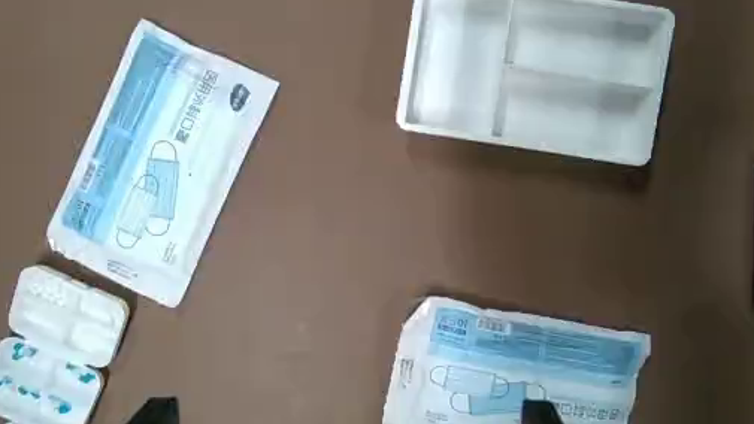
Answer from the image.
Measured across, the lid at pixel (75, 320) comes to 3 inches.
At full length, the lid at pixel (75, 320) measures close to 4 inches.
